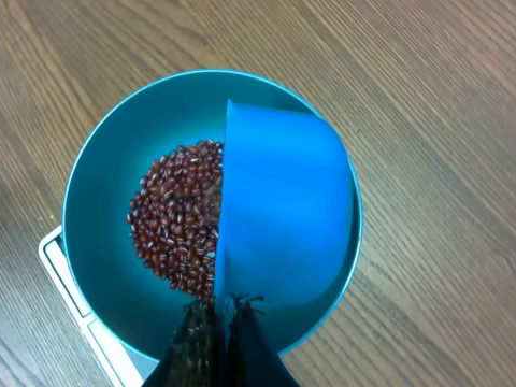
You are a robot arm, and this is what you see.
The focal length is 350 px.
If a spotlight crossed the photo starting at the left edge, would it light the scale at pixel <129, 367> after or before lighting the centre?
Answer:
before
In normalised coordinates running from -1 at the left edge to +1 at the right edge, is the scale at pixel <129, 367>'s horizontal coordinate positive or negative?
Answer:
negative
Suppose the image were accidentally flipped left-to-right. On which side of centre would the bowl at pixel <170, 116> then be, left or right?
Answer:
right
